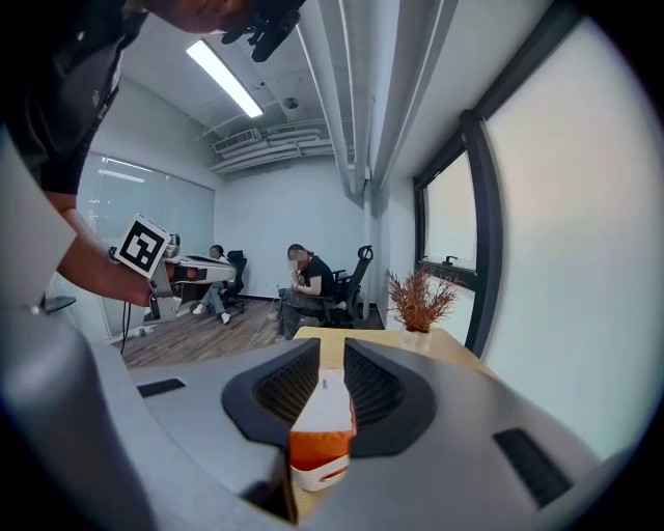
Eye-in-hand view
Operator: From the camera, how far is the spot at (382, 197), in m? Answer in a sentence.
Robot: The range from the camera to the spot at (382, 197) is 1.967m.
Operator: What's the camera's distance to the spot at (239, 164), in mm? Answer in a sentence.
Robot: The distance from the camera to the spot at (239, 164) is 2449mm.
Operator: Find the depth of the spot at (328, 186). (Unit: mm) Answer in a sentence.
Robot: The distance between the lens and the spot at (328, 186) is 2620mm.
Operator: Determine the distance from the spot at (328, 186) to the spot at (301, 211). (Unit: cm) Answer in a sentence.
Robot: The direct distance between the spot at (328, 186) and the spot at (301, 211) works out to 65.8cm.
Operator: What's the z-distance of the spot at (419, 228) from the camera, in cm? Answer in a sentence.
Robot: The estimated depth of the spot at (419, 228) from the camera is 139.4cm.
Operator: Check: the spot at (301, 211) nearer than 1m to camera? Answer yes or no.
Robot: No.
